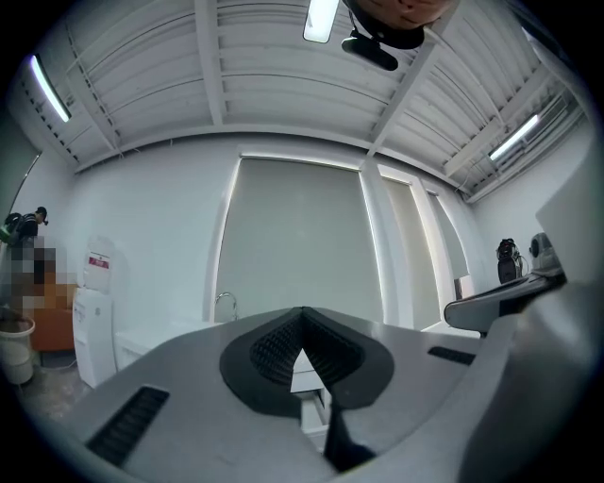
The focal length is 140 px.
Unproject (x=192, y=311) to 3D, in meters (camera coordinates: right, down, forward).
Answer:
(-0.763, 0.498, 0.780)

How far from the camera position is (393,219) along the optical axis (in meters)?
1.40

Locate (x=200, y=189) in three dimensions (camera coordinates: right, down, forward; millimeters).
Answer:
(-925, -464, 1095)

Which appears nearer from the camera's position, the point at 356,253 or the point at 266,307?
the point at 266,307

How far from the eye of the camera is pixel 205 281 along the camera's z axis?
0.87 meters

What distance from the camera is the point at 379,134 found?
137.2cm

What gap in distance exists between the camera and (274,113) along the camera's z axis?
1.29m

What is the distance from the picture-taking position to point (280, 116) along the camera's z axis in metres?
1.33

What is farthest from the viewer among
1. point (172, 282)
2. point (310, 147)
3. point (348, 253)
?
point (310, 147)

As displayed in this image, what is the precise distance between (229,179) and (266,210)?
0.47 m

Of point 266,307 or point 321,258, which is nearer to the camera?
point 266,307

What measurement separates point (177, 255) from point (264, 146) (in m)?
1.40

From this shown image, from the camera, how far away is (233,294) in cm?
103.1

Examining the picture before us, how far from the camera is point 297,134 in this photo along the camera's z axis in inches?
55.58

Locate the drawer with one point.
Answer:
[305,376]

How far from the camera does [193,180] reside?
3.651ft

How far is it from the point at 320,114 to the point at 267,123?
2.013 ft

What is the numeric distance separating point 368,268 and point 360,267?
99 millimetres
